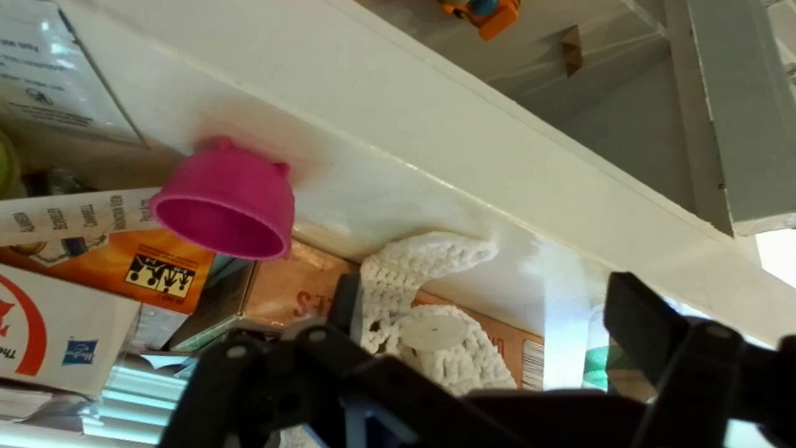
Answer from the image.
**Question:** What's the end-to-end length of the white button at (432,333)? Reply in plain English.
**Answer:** 35mm end to end.

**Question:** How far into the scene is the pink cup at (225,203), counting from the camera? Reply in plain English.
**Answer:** Looks like 172mm.

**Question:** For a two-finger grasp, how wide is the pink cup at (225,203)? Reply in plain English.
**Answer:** Looks like 50mm.

